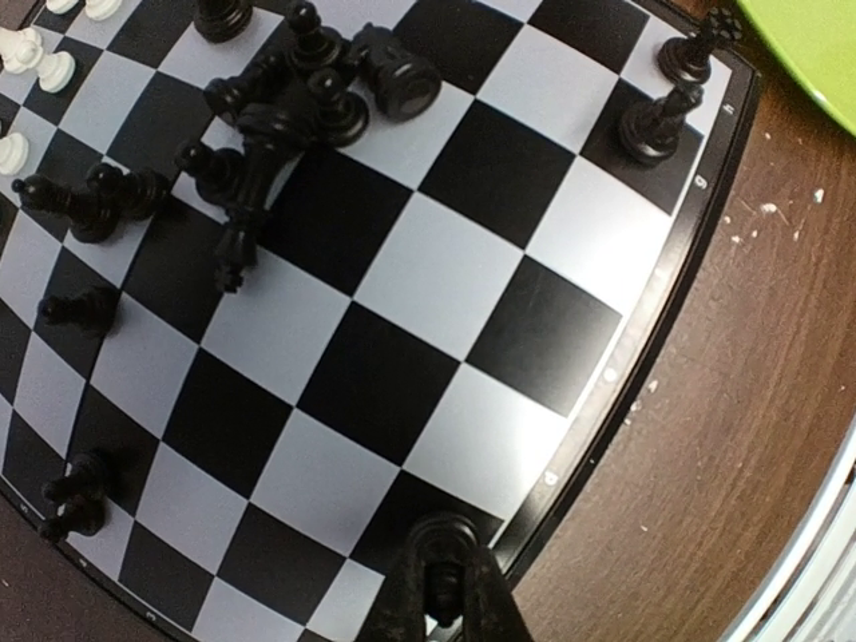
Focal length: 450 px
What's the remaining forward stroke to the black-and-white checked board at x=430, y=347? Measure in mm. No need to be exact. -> Approx. 37 millimetres
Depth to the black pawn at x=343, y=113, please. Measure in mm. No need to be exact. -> Approx. 100 millimetres
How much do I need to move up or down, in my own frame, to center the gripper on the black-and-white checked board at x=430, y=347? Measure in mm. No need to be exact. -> 38 millimetres up
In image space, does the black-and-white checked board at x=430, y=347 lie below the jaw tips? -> No
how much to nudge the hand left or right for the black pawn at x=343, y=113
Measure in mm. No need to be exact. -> 25 millimetres left
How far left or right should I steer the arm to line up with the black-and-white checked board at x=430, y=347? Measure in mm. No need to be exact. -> 4 millimetres left
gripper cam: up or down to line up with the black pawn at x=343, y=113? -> Up
